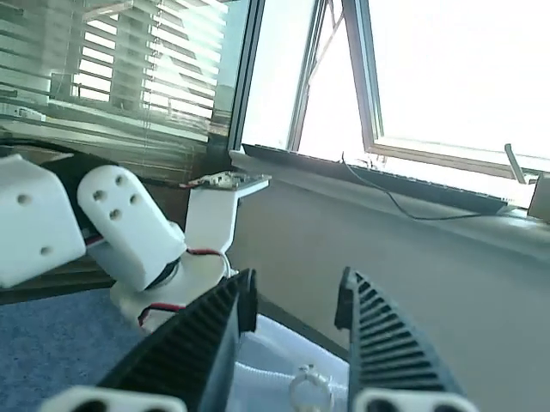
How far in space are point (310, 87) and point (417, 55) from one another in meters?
0.241

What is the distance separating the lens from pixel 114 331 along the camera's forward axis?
541 millimetres

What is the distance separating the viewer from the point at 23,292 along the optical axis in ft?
1.949

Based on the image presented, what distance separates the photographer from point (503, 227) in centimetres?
41.2

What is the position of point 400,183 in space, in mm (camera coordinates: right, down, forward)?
(148, -30, 497)

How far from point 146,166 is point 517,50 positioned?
2.344ft

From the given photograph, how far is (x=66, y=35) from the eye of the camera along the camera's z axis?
59.7 cm

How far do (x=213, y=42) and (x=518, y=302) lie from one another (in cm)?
67.0

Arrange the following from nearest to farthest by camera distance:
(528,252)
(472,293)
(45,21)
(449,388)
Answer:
(449,388)
(528,252)
(472,293)
(45,21)

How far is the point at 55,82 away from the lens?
0.601 meters

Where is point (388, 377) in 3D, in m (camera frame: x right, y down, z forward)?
(0.022, 0.036, 0.081)

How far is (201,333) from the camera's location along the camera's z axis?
9.5 cm

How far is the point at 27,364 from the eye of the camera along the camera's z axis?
447 mm

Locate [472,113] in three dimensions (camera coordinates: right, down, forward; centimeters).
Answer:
(38.7, -19.2, 80.6)

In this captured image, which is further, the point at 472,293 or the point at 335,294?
the point at 335,294

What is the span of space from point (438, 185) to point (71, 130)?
22.12 inches

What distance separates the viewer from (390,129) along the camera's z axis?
0.963 metres

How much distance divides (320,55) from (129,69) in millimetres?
431

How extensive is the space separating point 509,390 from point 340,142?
67.6 cm

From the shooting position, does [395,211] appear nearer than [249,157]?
Yes

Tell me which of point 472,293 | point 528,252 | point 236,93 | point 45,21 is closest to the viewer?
point 528,252

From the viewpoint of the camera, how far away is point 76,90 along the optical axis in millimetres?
622

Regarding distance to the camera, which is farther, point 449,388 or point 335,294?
point 335,294
